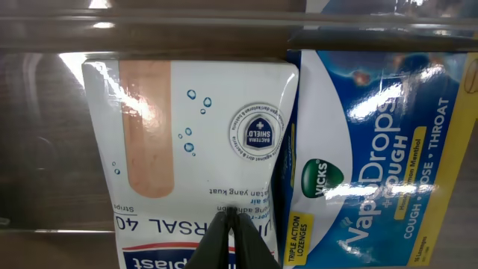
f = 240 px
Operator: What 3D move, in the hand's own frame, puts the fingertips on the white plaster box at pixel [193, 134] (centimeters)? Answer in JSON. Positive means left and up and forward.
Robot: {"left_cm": 1.6, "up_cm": 3.3, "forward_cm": 0.9}
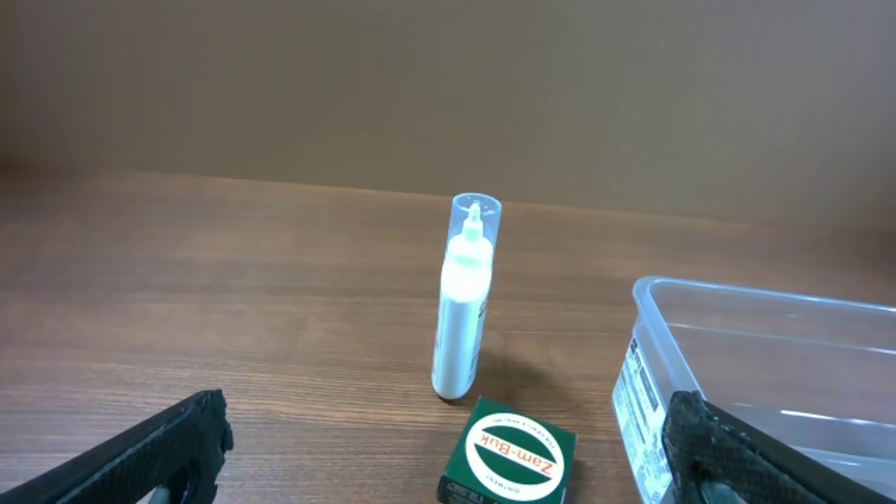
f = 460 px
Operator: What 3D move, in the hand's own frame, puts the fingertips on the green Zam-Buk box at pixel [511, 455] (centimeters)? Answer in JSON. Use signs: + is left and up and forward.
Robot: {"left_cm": -3.6, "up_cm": -14.4, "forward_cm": 11.0}
